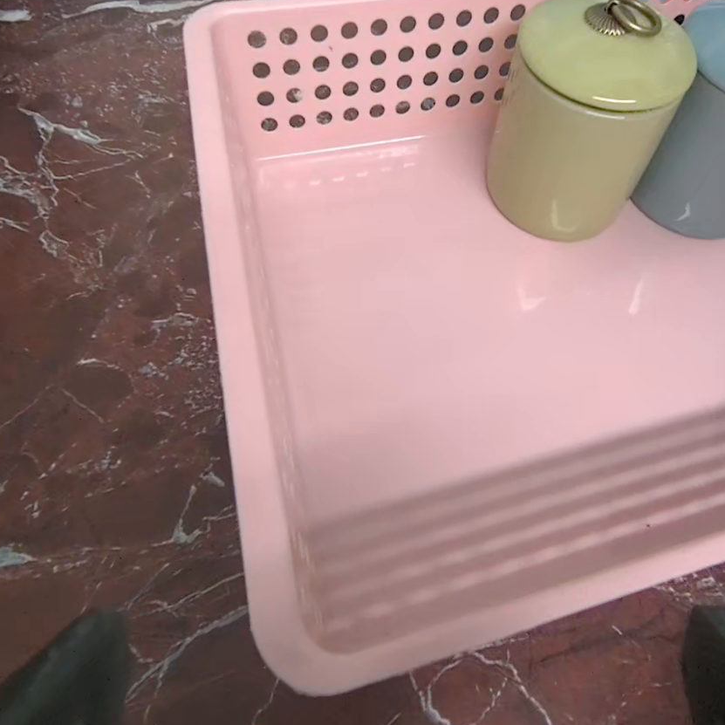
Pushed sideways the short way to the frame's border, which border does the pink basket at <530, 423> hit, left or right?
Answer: Right.
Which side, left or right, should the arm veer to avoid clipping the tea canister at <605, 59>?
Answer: Left.
